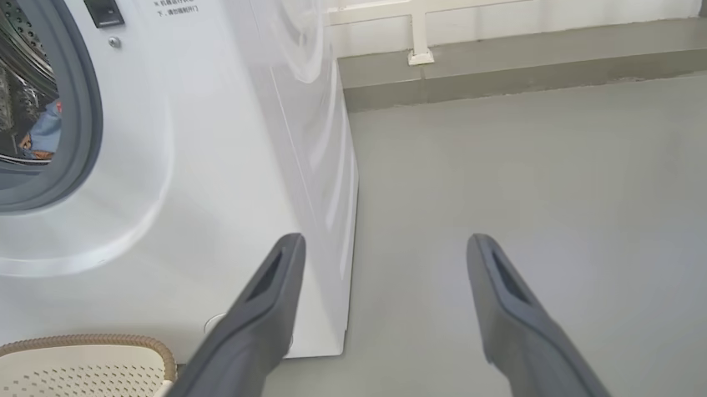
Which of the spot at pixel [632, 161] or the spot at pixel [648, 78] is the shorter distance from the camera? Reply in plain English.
It's the spot at pixel [632, 161].
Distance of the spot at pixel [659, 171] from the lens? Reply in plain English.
Around 27.8 inches.
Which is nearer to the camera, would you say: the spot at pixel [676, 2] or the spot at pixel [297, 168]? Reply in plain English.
Looks like the spot at pixel [297, 168].
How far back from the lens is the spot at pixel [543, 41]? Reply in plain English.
Somewhere near 42.3 inches.
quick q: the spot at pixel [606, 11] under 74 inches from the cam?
Yes
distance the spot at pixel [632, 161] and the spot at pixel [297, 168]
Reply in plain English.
26.5 inches or so.
